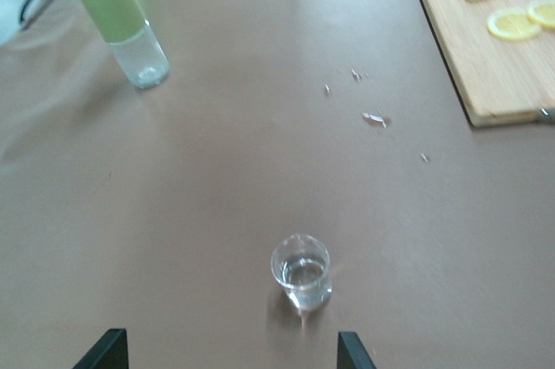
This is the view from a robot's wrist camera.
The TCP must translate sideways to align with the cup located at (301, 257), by 5.4 cm right.
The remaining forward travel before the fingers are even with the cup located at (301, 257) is 19.5 cm.
